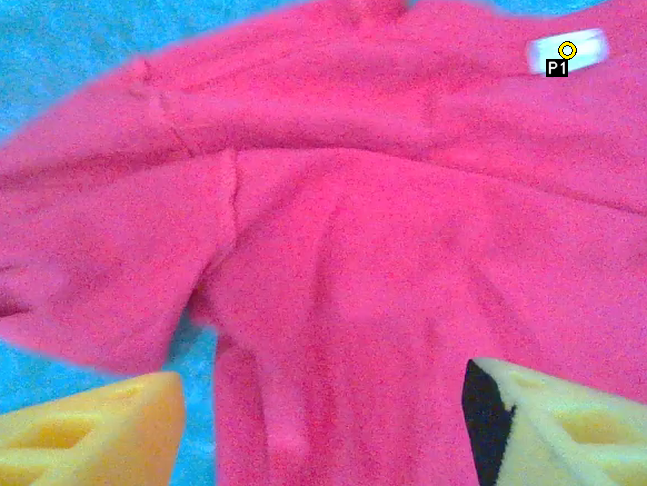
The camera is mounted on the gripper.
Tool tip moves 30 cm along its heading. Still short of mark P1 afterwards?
no
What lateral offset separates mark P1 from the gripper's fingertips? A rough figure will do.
12 cm to the right
